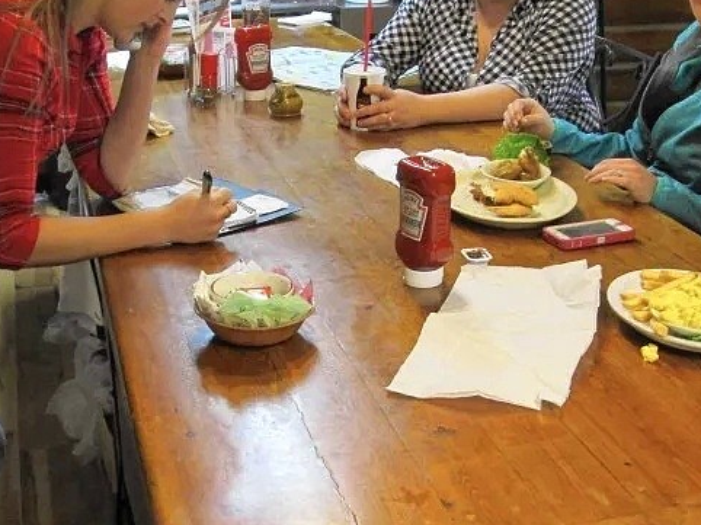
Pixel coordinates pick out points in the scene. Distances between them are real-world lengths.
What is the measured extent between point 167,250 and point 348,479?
0.67m

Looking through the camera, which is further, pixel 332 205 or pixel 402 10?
pixel 402 10

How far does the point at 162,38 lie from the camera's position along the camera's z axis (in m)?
1.72

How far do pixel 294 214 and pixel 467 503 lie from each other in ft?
2.83

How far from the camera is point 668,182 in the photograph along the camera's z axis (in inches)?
74.9

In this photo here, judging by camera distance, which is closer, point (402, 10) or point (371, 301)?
point (371, 301)

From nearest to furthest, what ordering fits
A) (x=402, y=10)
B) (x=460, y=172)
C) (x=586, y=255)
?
(x=586, y=255)
(x=460, y=172)
(x=402, y=10)

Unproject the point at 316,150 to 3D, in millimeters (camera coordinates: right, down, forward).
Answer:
(-71, -231, 2180)

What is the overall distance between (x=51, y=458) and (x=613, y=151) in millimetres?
1554

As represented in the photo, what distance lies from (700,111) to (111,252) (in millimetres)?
1187

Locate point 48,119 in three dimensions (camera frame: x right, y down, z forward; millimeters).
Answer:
(-407, -192, 1411)

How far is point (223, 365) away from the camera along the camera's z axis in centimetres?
128

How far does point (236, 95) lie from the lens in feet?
8.57

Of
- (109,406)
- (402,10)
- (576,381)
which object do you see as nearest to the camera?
(576,381)

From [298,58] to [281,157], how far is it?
0.95 metres

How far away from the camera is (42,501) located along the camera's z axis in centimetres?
245

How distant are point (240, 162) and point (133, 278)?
61 cm

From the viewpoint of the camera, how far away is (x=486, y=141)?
2257 millimetres

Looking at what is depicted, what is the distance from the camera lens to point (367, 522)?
38.7 inches

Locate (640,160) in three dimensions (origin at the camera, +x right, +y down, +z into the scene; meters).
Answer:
(0.62, -0.22, 2.25)

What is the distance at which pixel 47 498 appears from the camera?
2.47 m

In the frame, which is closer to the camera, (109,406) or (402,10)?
(109,406)

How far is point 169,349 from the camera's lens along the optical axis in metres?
1.32
